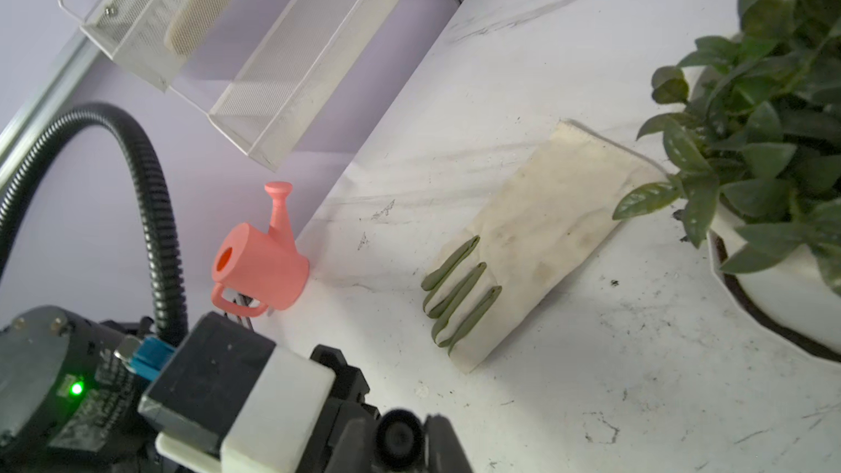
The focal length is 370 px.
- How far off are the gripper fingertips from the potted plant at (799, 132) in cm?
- 18.6 centimeters
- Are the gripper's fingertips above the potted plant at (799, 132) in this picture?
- no
